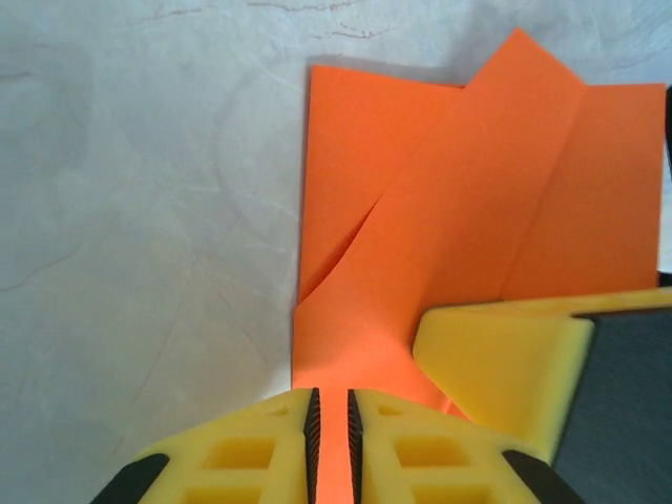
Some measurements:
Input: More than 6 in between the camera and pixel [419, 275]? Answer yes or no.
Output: No
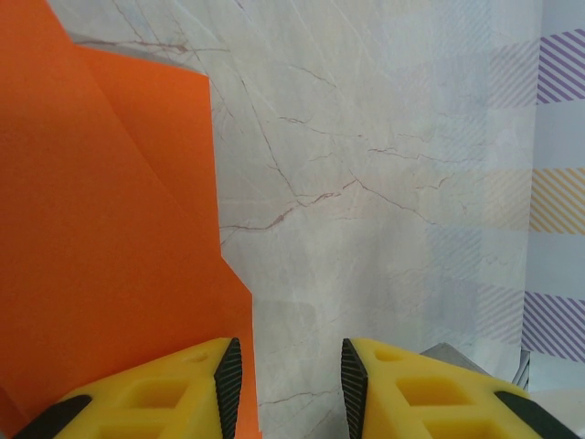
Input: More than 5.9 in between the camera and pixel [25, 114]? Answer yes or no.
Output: No
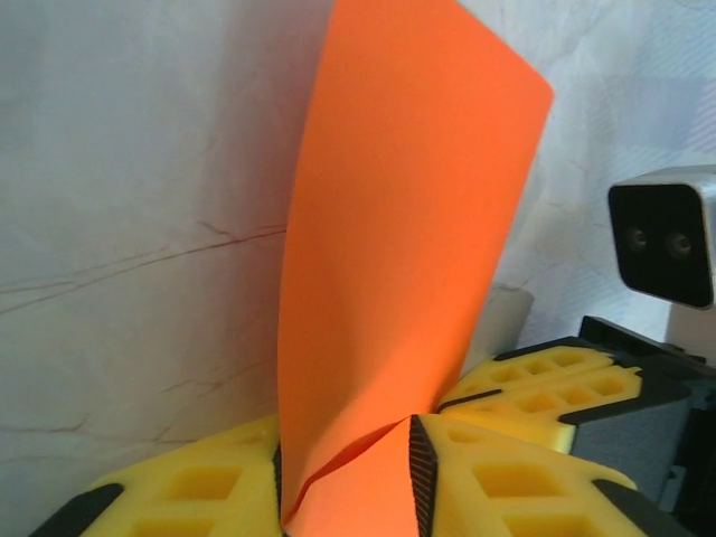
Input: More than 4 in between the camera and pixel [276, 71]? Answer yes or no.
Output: No
